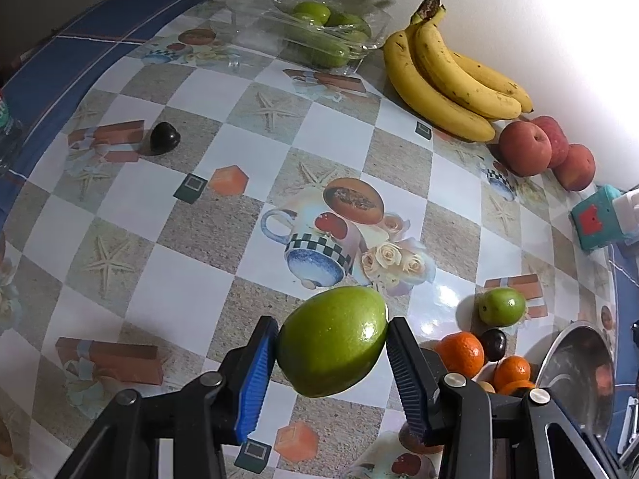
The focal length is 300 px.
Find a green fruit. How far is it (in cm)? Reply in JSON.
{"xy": [331, 339], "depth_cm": 9.6}
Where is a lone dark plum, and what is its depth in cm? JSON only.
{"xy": [165, 138], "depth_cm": 20.4}
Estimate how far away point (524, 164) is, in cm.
30.1
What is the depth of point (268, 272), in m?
0.208
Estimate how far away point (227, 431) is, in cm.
5.9
